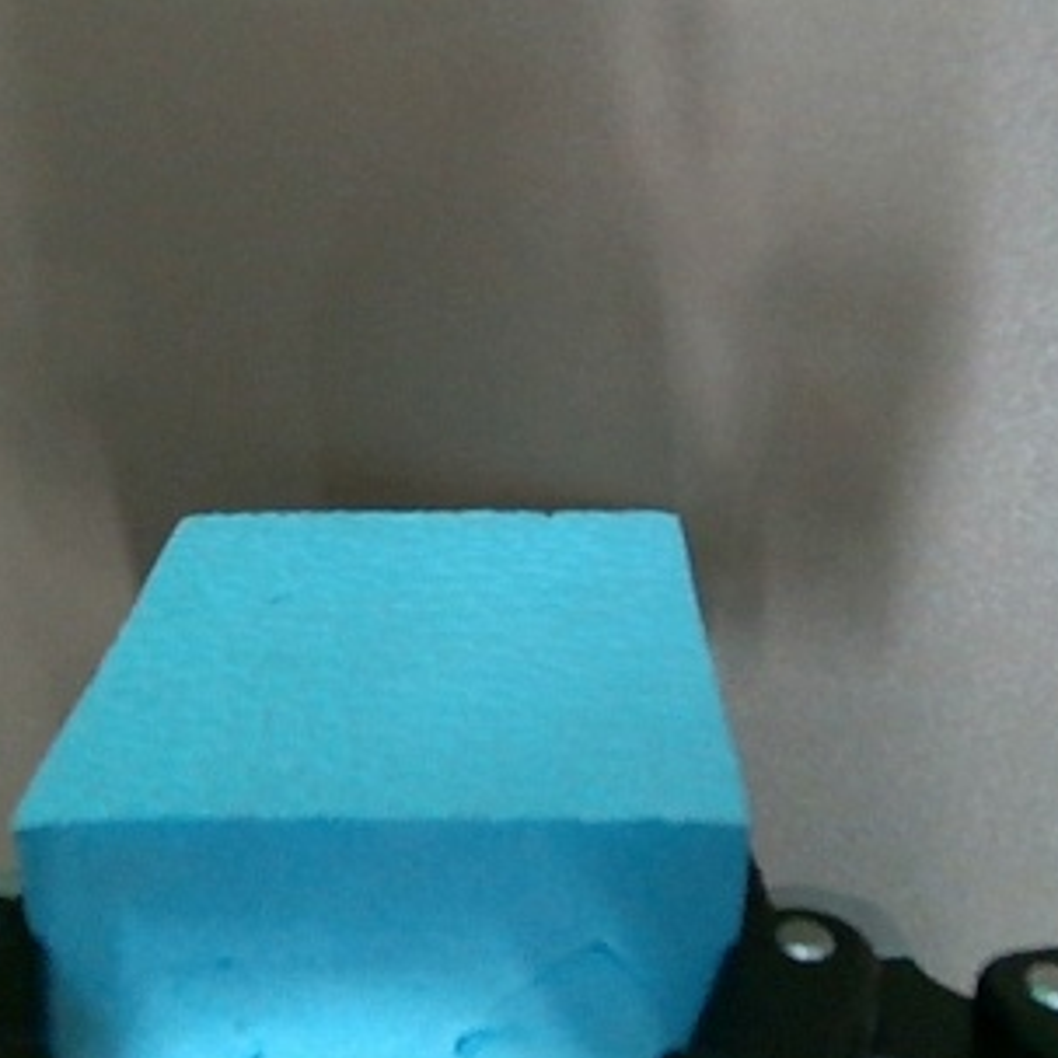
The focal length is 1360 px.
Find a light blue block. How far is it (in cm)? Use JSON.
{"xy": [382, 843], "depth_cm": 10.4}
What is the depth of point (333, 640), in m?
0.128
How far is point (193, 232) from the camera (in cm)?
16.0
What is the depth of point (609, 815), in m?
0.104
